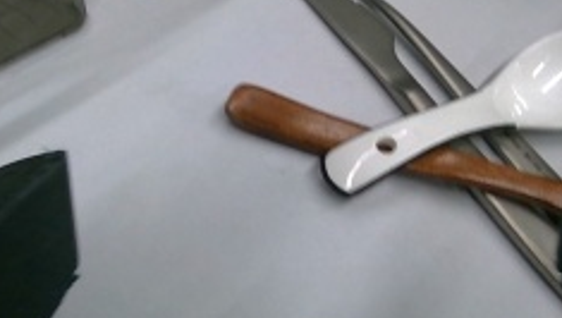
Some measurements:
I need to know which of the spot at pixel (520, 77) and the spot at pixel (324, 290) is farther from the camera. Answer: The spot at pixel (520, 77).
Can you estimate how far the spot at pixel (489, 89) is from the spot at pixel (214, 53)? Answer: ~103 mm.
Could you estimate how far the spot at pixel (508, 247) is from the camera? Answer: ~163 mm.
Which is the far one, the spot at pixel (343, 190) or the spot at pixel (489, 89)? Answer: The spot at pixel (489, 89).
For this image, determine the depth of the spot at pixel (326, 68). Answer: ~204 mm.
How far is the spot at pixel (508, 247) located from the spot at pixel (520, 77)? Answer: ~69 mm.
